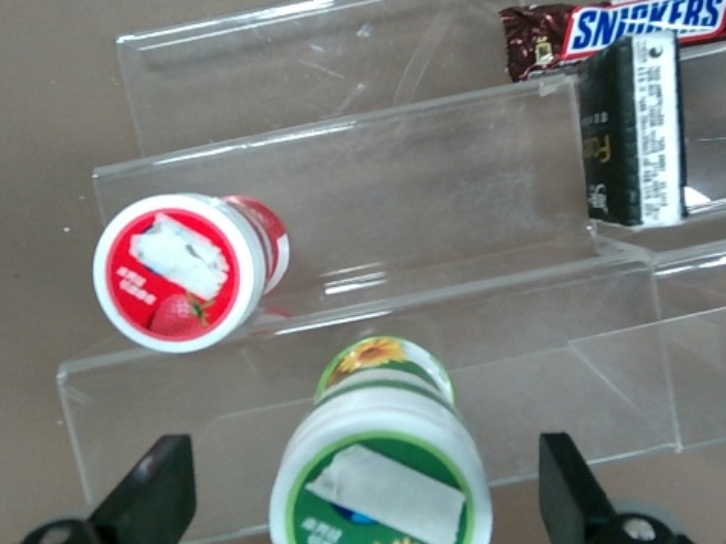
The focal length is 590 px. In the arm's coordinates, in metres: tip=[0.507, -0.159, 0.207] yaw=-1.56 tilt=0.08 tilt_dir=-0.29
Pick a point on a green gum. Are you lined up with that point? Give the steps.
Green gum: at (378, 500)
Going straight down, the gripper lands at: (369, 441)
Error right in the picture ≈ 0.003 m
Error up in the picture ≈ -0.008 m
Picture right, in the arm's axes = (cos(yaw), sin(yaw)) = (cos(-1.56), sin(-1.56)) = (0.011, -1.000)
Picture up, in the arm's axes = (-sin(yaw), cos(yaw)) = (1.000, 0.011)
Move = error right × picture right + error up × picture up = 0.003 × (0.011, -1.000) + (-0.008) × (1.000, 0.011) = (-0.008, -0.003) m
Target = tip + move = (0.507, -0.159) + (-0.008, -0.003) = (0.499, -0.162) m
Distance to move = √((-0.008)² + (-0.003)²) = 0.009 m
Lined up (within 0.02 m)? 0.009 < 0.02, so yes
